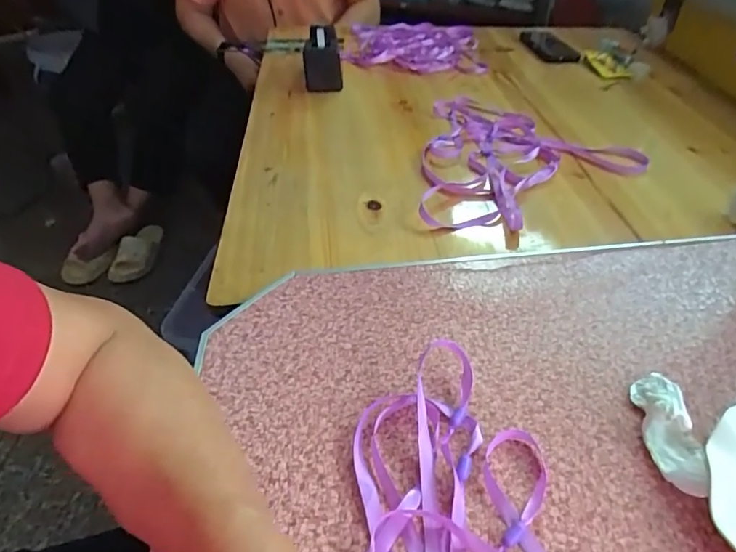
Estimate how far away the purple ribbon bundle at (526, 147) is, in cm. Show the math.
Opposite edges: (420, 158), (648, 167)
True span ≈ 31.7 cm
Span in the image = √((648 - 420)² + (167 - 158)²) = 228 px
Focal length ≈ 490 px
Distance = focal length · true span / span in the image = 490 · 31.7 / 228 = 68.1 cm
